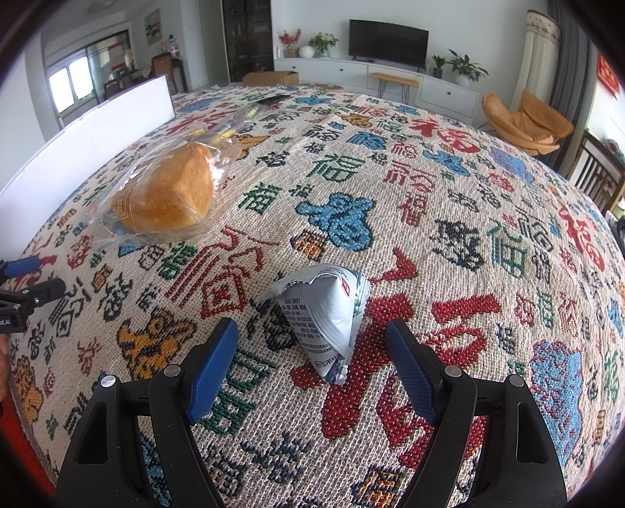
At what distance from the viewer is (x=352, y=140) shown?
253 mm

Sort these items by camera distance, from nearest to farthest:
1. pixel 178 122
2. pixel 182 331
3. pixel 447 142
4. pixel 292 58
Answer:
pixel 182 331, pixel 447 142, pixel 178 122, pixel 292 58

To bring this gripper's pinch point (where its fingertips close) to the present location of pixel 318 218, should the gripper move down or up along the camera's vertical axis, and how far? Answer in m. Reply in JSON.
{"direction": "up", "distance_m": 0.065}

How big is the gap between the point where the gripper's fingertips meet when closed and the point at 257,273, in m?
0.043

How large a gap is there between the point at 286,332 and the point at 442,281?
0.099m

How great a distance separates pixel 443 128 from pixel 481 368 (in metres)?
0.366

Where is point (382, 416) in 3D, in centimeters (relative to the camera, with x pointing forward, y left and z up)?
(9.1, -3.4, -7.3)

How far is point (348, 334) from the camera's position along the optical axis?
0.098 m

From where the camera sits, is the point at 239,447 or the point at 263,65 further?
the point at 263,65

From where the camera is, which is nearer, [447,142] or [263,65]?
[447,142]

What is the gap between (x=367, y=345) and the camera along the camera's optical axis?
0.114 m

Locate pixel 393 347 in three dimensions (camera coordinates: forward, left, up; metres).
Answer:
(0.100, -0.038, -0.040)

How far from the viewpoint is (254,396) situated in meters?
0.098

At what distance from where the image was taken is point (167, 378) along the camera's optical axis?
6.4 cm

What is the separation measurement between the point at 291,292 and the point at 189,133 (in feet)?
0.939

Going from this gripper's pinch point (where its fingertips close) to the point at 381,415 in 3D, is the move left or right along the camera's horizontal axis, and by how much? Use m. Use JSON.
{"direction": "right", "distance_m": 0.033}

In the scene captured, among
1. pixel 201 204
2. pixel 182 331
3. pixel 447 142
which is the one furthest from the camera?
pixel 447 142

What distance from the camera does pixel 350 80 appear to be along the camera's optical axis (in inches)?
82.72

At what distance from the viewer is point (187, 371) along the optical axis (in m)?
0.070

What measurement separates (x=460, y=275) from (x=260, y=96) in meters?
0.487

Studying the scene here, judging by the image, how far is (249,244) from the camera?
0.159 metres

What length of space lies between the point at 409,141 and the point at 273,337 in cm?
27.3

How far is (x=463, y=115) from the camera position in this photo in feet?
5.874

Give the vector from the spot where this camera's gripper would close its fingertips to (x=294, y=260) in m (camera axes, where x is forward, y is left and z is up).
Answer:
(0.018, 0.010, 0.036)

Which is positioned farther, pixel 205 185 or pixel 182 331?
pixel 205 185

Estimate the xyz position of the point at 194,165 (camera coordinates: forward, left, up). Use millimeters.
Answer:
(147, 81, 65)

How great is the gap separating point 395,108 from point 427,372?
1.467 ft
